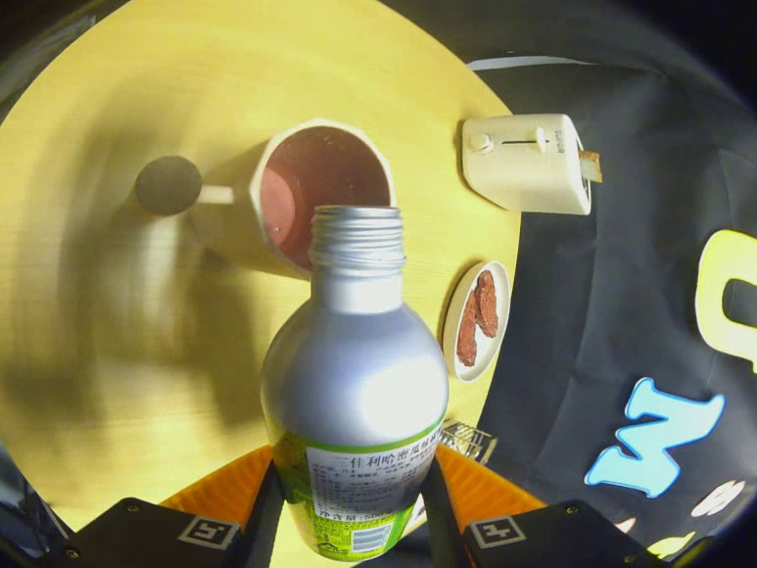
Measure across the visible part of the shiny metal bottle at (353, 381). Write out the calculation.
Real size ≈ 5.8 cm
Opposite edges: (261, 403), (444, 360)
Size in pixels = sqrt((444 - 261)^2 + (403 - 360)^2) = 188 px
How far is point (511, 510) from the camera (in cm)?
7.8
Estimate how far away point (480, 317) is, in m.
0.438
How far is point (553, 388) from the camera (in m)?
0.612
